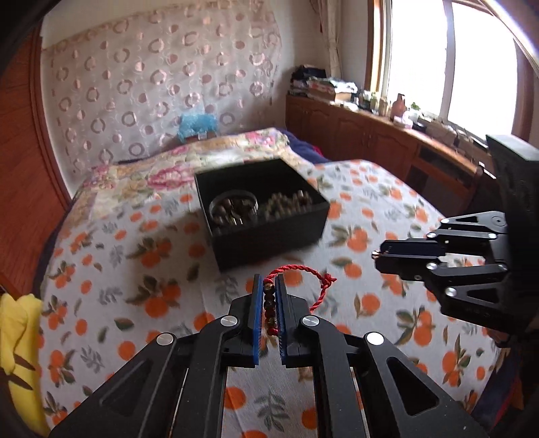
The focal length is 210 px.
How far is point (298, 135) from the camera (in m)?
2.038
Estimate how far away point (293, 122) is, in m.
2.020
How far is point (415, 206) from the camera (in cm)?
31.7
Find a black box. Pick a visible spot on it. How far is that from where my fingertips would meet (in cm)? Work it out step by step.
Where the fingertips would meet: pixel (268, 283), depth ~ 13.1 cm
Black box: pixel (246, 244), depth ~ 19.7 cm
Ahead = object depth - fingertip depth = 19.7 - 13.1 = 6.6 cm
Right of the fingertips ~ -2.2 cm
Down from the fingertips ~ -2.1 cm
Straight-line distance = sqrt(ahead**2 + right**2 + down**2) = sqrt(6.6**2 + (-2.2)**2 + (-2.1)**2) = 7.3 cm
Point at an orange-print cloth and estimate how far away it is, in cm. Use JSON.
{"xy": [131, 274], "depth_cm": 20.1}
